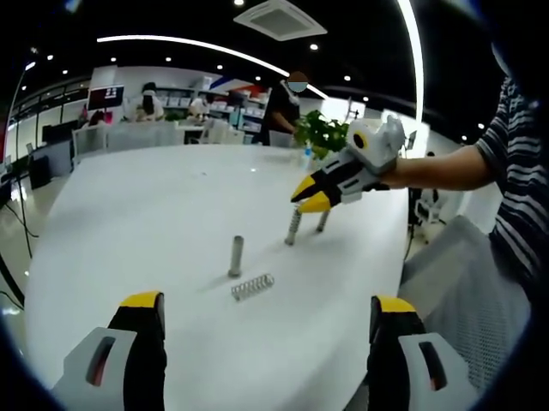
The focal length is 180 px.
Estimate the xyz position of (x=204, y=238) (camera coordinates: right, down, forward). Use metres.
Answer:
(-0.107, 0.041, 0.272)

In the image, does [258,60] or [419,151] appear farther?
[258,60]

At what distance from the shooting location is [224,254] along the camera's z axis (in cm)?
24.9

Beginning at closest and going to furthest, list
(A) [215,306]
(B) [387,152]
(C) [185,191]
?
(A) [215,306] < (B) [387,152] < (C) [185,191]

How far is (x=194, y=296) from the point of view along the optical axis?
0.174 metres

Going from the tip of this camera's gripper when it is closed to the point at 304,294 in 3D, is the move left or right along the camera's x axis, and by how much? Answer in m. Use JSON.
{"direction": "right", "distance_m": 0.038}

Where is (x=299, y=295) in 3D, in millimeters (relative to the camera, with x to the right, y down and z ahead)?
(34, 104, 208)

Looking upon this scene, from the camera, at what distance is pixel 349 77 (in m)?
3.323

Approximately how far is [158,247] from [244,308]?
155mm

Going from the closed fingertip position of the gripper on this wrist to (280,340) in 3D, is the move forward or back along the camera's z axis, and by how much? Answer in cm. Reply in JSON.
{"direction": "forward", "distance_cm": 3.3}

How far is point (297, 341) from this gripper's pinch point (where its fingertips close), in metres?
0.083

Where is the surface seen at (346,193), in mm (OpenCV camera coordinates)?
(105, -26, 242)

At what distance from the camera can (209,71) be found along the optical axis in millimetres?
3653

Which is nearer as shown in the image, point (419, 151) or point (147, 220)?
point (147, 220)

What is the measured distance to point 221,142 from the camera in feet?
8.985

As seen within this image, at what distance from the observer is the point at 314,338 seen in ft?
0.505

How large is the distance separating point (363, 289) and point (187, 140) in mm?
3118

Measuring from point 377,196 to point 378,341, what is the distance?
0.862 m

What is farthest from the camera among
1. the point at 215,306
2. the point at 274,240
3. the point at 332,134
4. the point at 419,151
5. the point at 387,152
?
the point at 419,151

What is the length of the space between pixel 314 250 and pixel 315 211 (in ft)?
0.257

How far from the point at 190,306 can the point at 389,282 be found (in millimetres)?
297

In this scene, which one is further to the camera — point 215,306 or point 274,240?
point 274,240

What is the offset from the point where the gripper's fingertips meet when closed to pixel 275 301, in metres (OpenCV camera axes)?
(0.000, 0.046, 0.078)

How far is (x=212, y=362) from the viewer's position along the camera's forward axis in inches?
4.44

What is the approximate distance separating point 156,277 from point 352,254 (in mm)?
317

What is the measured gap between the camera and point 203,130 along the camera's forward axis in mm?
2580

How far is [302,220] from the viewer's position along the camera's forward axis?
1.289 feet
